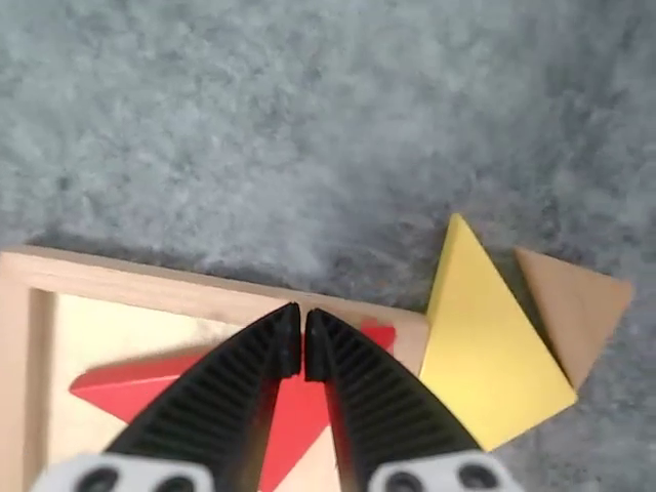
As far as I can tell, the tan triangle @ (574, 305) is 0.137 m from the camera.
distance from the red triangle @ (114, 385) to the yellow triangle @ (487, 359) is roughly 0.112 m
From the lens, the yellow triangle @ (487, 359) is about 0.140 m away.
Ranking the spot at (615, 362) and the spot at (216, 47) by depth, the farther comes out as the spot at (615, 362).
